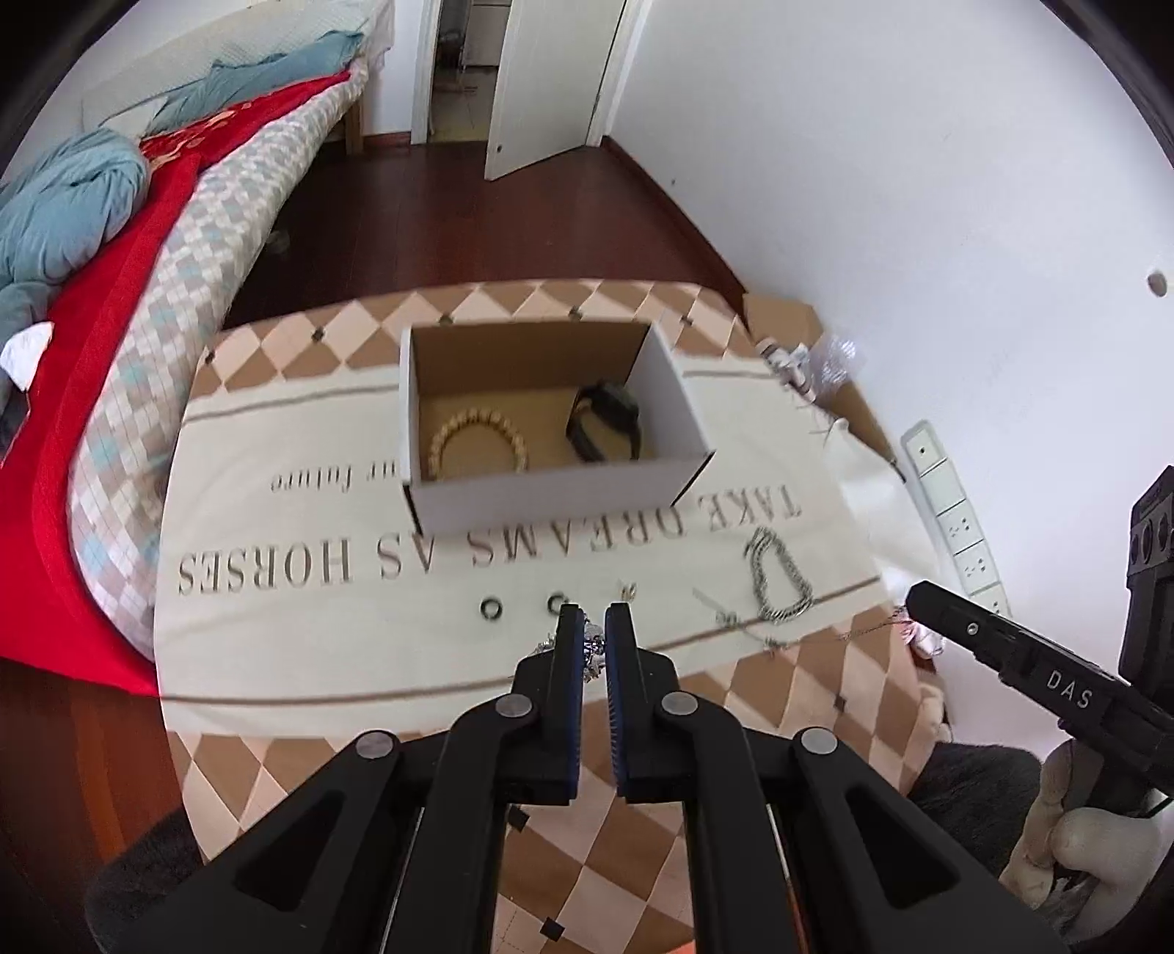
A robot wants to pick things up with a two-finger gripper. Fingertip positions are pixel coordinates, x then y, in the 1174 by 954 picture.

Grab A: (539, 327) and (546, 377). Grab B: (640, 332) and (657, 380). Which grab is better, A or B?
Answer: A

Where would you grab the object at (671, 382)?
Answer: [[553, 459], [580, 535]]

